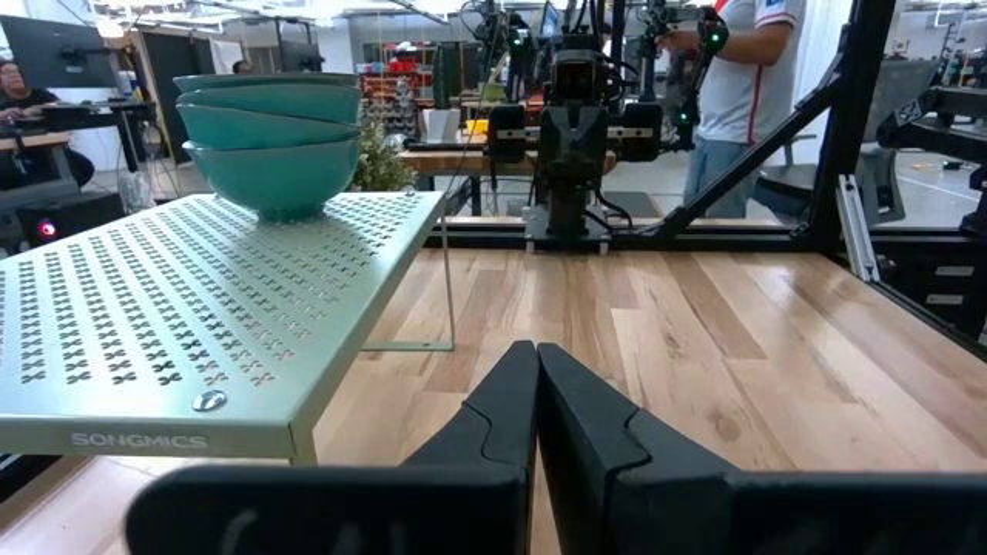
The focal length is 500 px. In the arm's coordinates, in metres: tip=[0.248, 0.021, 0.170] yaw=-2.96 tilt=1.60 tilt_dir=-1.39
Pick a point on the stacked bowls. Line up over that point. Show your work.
Stacked bowls: pixel (272, 130)
Going straight down, the gripper lands: below the image
Error right in the image ≈ -0.156 m
Error up in the image ≈ 0.235 m
Image right, in the arm's axes = (cos(yaw), sin(yaw)) = (cos(-2.96), sin(-2.96)) = (-0.984, -0.181)
Image up, in the arm's axes = (-sin(yaw), cos(yaw)) = (0.181, -0.984)
Move = error right × image right + error up × image up = -0.156 × (-0.984, -0.181) + 0.235 × (0.181, -0.984) = (0.196, -0.203) m
Goal = tip + move = (0.248, 0.021) + (0.196, -0.203) = (0.444, -0.182) m
Distance to move = √(0.196² + (-0.203)²) = 0.282 m
Lined up before moving (within 0.02 m)? 0.282 ≥ 0.02, so no
